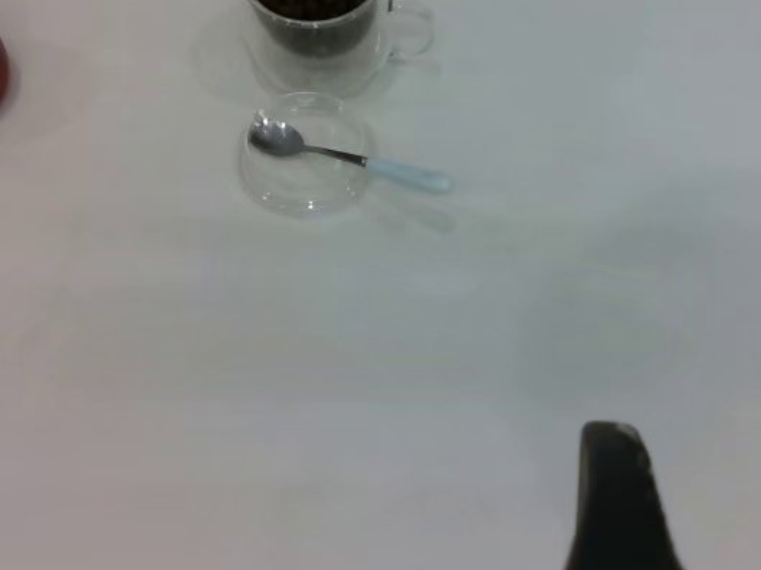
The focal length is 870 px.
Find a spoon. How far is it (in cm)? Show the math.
Position in the image: (276, 138)
Opposite edges: (251, 129), (444, 192)
Apparent span = sqrt((444 - 251)^2 + (192 - 129)^2) = 203 px
True span: about 13.2 cm
Distance = focal length * true span / apparent span = 870 * 13.2 / 203 = 56.6 cm
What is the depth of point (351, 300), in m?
0.512
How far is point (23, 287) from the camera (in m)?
0.504
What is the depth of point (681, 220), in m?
0.553
